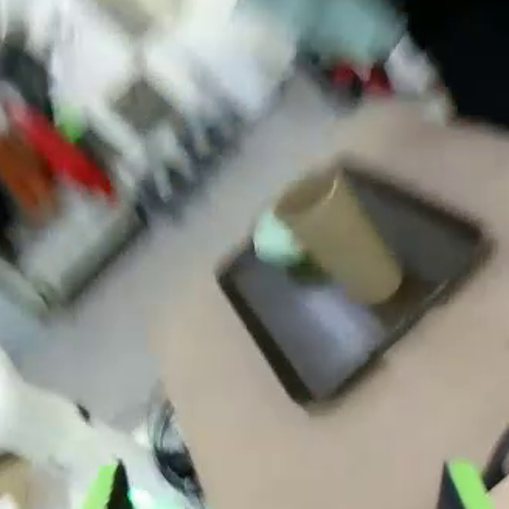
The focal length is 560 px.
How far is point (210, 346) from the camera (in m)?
0.819
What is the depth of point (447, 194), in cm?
68.7
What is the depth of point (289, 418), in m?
0.630
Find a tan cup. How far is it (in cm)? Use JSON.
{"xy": [322, 211], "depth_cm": 54.5}
